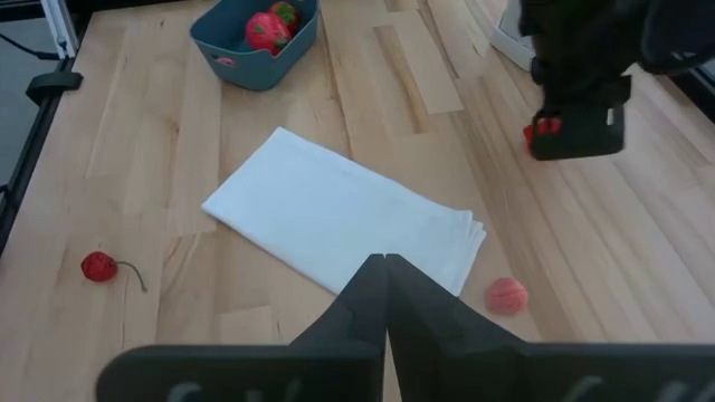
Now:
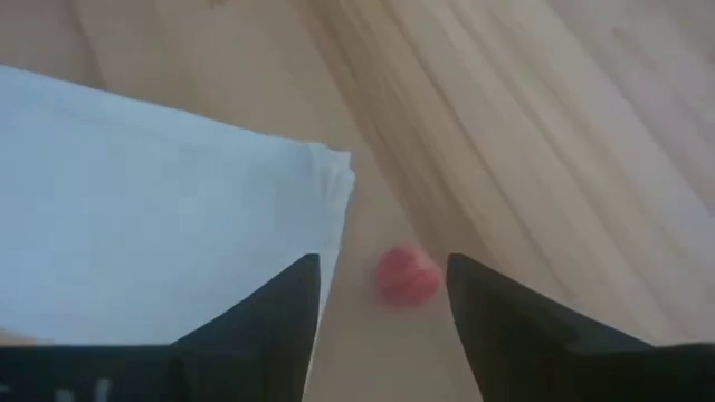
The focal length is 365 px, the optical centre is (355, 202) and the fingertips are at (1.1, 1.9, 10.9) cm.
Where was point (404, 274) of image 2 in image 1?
[506, 289]
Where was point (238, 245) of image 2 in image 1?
[414, 254]
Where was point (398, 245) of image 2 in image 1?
[503, 277]
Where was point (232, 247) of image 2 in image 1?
[411, 254]
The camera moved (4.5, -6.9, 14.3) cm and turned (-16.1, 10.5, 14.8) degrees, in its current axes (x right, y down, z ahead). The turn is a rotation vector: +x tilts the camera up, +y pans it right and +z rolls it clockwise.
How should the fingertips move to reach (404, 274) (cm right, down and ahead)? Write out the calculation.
In image 1: (506, 289)
Lens distortion: small
Without the rotation = (506, 289) rotated by (16.1, -10.5, -14.8) degrees = (434, 154)
Parallax in y = 154 - 274 = -120 px
Pixels from centre = 154 - 202 = -48 px
Depth = (focal length · move down - pixels from centre · move ahead) / parallax = (365 · (-6.9) - (-48) · 14.3) / (-120) = (-2518.5 - (-686.4)) / (-120) = -1832.1 / (-120) = 15.3 cm
Right of the camera = (x - centre x) · depth / focal length = (404 - 355) · 15.3 / 365 = 2.1 cm
Down from the camera = (y - centre y) · depth / focal length = (274 - 202) · 15.3 / 365 = 3.0 cm
Offset = (right, down, depth) - fingertips = (2.1, 3.0, 15.3) - (1.1, 1.9, 10.9) = (1.0, 1.1, 4.4) cm
Is that point where the fingertips would close? no
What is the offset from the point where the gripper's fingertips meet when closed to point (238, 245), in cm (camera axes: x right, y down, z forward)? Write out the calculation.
In image 1: (414, 254)
Lens distortion: small
Without the rotation = (414, 254) rotated by (16.1, -10.5, -14.8) degrees = (345, 144)
Parallax in x = 345 - 238 = 107 px
Pixels from centre = 345 - 355 = -10 px
Depth = (focal length · move right - pixels from centre · move ahead) / parallax = (365 · 4.5 - (-10) · 14.3) / 107 = (1642.5 - (-143)) / 107 = 1785.5 / 107 = 16.7 cm
Right of the camera = (x - centre x) · depth / focal length = (238 - 355) · 16.7 / 365 = -5.4 cm
Down from the camera = (y - centre y) · depth / focal length = (245 - 202) · 16.7 / 365 = 2.0 cm
Offset = (right, down, depth) - fingertips = (-5.4, 2.0, 16.7) - (1.1, 1.9, 10.9) = (-6.5, 0.1, 5.8) cm
Is that point where the fingertips would close? no
